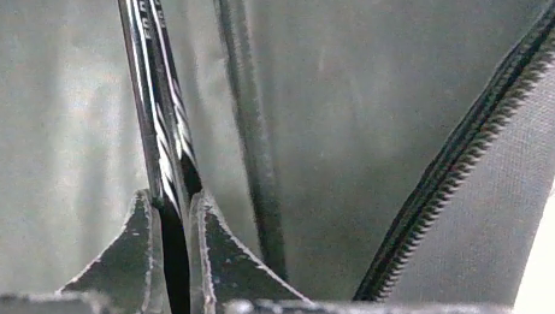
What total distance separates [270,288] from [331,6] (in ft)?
0.450

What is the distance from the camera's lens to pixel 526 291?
12.93 inches

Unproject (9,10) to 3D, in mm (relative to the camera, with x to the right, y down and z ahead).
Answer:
(-104, -57, 186)

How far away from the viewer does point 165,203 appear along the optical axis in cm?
12.1

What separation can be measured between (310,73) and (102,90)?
0.082 metres

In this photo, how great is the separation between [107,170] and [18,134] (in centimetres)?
4.0

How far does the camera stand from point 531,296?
1.082 feet

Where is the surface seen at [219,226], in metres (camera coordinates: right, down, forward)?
(-0.013, 0.015, 0.112)

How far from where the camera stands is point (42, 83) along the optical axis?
19.7cm

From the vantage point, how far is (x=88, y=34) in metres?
0.196

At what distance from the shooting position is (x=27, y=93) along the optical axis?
196 mm

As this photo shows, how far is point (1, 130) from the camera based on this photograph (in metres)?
0.197

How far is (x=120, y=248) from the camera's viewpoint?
0.314 feet

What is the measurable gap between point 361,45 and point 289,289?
13.5cm

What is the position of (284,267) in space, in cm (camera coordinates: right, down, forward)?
(0.2, 4.7, 22.5)

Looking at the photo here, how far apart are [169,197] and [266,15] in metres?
0.098

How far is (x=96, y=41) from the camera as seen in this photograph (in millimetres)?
197
